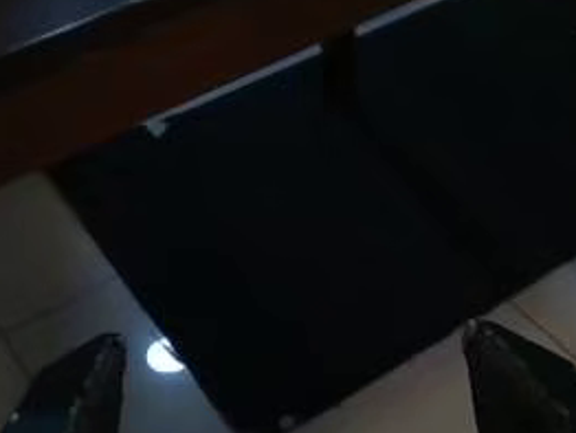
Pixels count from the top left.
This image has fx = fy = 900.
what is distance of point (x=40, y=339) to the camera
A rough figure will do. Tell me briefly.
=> From the lens, point (x=40, y=339) is about 120cm away.
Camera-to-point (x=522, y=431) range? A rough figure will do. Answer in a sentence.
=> Seen from the camera, point (x=522, y=431) lies at a depth of 9cm.
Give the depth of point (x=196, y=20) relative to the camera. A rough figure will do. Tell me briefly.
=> Along the camera's viewing axis, point (x=196, y=20) is 40cm out.
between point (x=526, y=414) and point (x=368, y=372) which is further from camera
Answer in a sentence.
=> Between point (x=526, y=414) and point (x=368, y=372), the object deeper in the scene is point (x=368, y=372).
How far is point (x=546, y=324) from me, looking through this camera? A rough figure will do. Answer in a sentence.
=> The distance between the camera and point (x=546, y=324) comes out to 111cm.
